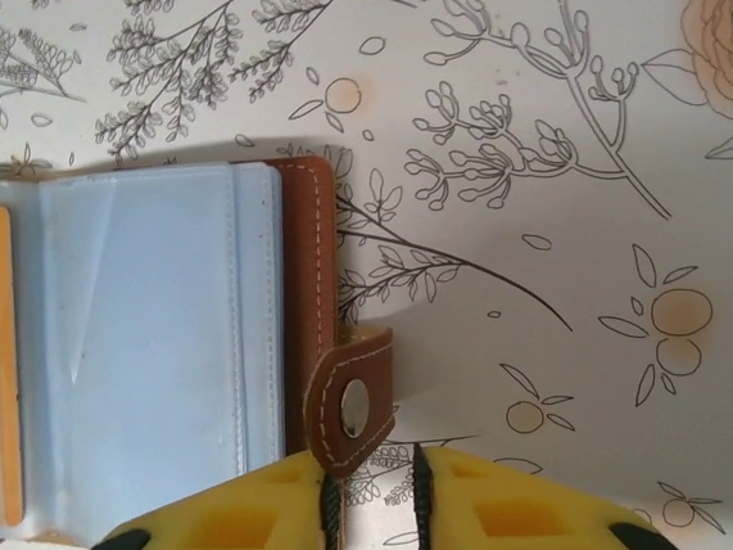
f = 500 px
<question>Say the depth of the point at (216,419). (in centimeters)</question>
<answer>12.2 cm</answer>
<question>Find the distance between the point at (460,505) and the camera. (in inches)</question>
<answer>2.7 in</answer>
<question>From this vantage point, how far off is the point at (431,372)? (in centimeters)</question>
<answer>12.3 cm</answer>
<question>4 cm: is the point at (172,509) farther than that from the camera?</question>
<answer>yes</answer>
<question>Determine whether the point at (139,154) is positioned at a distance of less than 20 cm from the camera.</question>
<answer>yes</answer>
